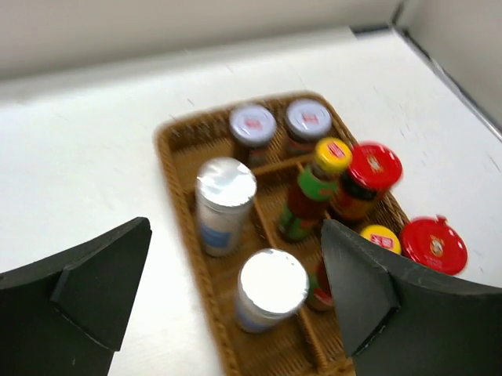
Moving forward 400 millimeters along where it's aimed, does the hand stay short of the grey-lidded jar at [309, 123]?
No
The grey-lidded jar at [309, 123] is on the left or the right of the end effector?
Right
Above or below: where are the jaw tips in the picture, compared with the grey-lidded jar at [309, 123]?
Below
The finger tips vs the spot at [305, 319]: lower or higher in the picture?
Higher
